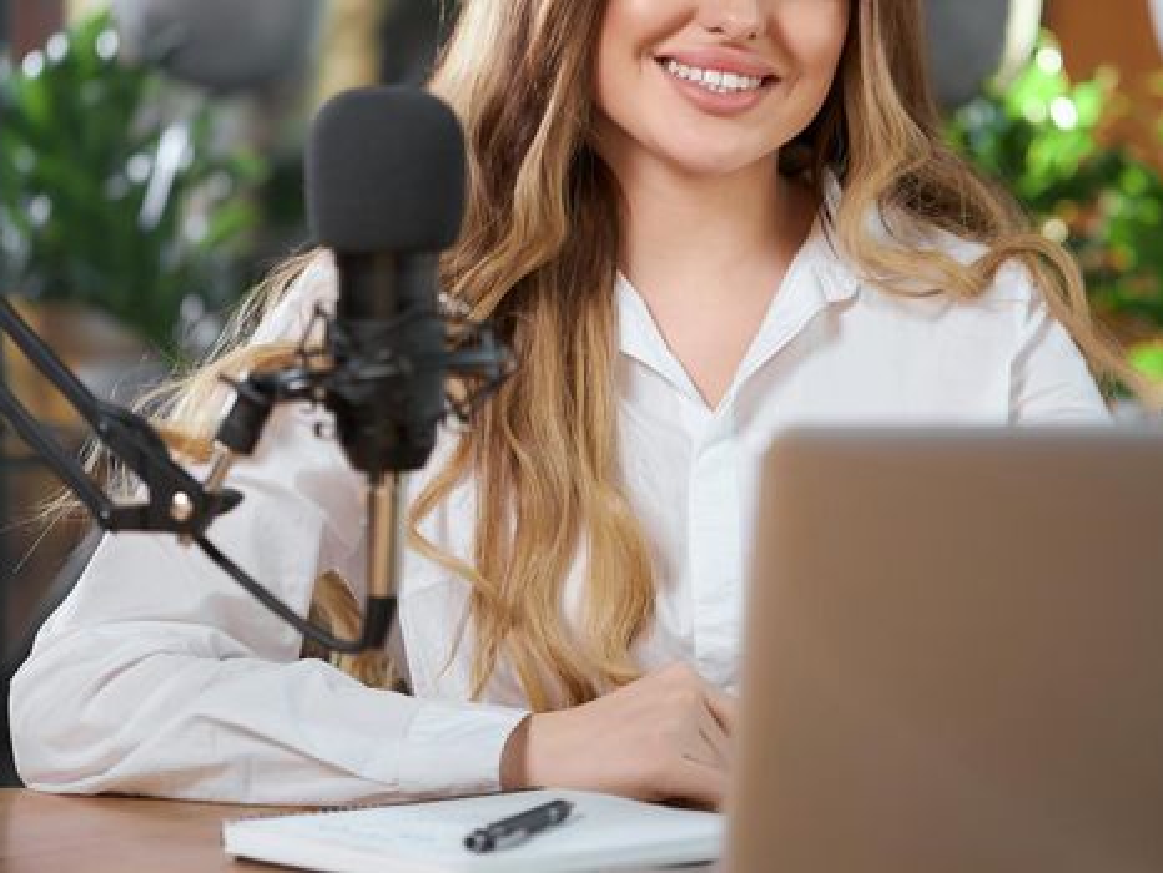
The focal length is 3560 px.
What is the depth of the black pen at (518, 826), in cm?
169.0
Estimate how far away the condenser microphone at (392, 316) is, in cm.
150.8
